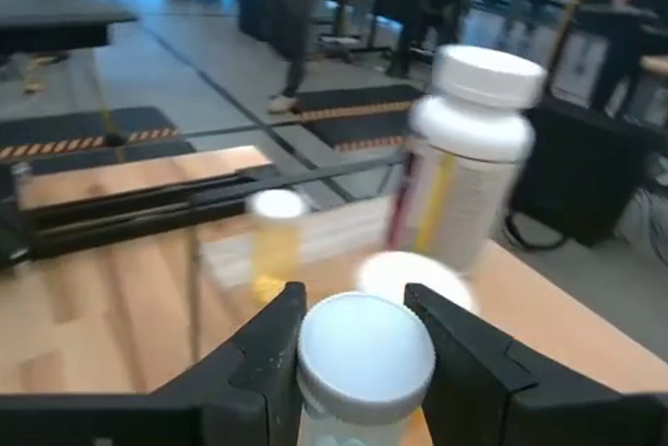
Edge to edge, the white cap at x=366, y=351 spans 26 mm.
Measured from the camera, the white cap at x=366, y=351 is 82 mm away.
